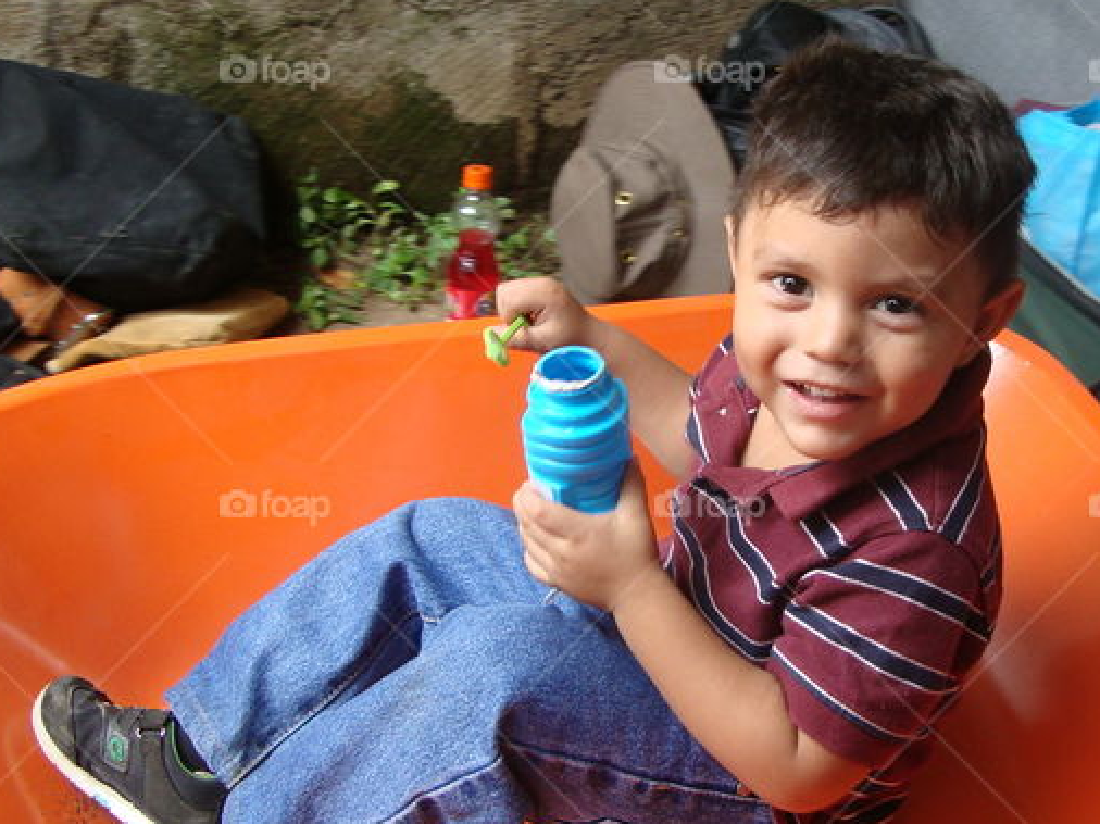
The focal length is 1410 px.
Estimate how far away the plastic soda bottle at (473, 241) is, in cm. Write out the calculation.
Opposite edges: (473, 163), (472, 318)
Physical size ≈ 26.5 cm
Apparent size = √((473 − 472)² + (318 − 163)²) = 155 px
Depth = focal length × physical size ÷ apparent size = 1410 × 26.5 ÷ 155 = 241.1 cm
